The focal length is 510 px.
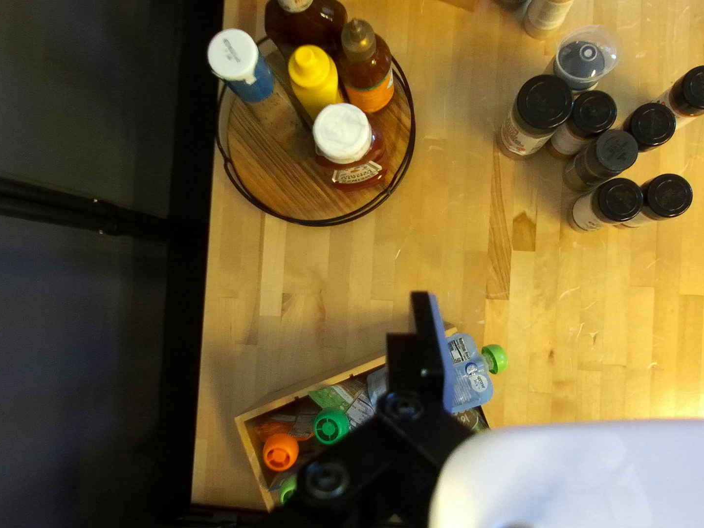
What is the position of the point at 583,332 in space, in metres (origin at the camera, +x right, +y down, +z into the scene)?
(0.279, 0.082, 0.608)

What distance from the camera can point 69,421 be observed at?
0.651 meters

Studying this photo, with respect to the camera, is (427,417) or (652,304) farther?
(652,304)

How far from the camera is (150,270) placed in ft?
2.700

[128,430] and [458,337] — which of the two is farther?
[128,430]

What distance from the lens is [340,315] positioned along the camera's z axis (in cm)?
64.5

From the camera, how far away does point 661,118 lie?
50.6 centimetres

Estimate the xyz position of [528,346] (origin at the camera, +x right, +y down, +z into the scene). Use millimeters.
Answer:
(215, 101, 615)

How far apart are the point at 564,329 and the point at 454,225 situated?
18.3 centimetres

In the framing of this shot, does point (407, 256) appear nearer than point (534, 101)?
No

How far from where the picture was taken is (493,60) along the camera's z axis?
0.637 meters

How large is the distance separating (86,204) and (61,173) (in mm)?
53

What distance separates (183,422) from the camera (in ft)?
3.056

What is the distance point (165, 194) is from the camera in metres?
0.878

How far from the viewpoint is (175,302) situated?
0.885 m

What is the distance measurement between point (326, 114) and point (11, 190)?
357 mm

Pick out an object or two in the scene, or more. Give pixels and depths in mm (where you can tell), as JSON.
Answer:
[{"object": "green cap", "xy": [496, 359], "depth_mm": 553}, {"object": "white lid", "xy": [346, 143], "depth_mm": 477}, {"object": "clear domed cap", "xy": [584, 58]}, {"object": "yellow squeeze bottle", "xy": [315, 80], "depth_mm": 497}]

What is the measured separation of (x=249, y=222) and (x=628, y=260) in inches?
18.49
